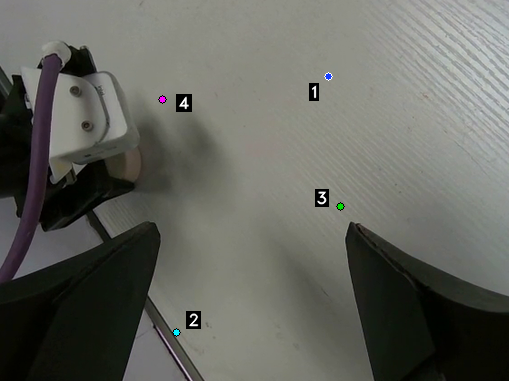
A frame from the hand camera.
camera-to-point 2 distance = 339 mm.
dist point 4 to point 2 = 218 mm.
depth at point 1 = 244 mm.
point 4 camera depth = 326 mm.
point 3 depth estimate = 246 mm.
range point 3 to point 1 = 90 mm.
